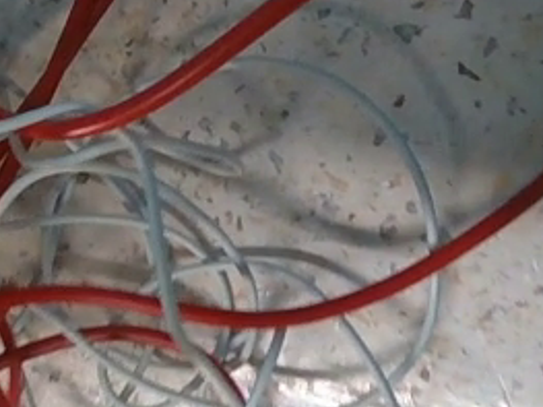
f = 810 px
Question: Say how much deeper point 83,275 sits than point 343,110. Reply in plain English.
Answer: The gap is 1.0 in.

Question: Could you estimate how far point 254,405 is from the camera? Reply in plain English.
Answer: Somewhere near 6.4 in.

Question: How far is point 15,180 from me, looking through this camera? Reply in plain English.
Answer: The camera is 6.0 in from point 15,180.

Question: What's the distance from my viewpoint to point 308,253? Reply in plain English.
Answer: 5.9 in, roughly.

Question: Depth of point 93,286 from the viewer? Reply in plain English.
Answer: It's 6.2 in away.

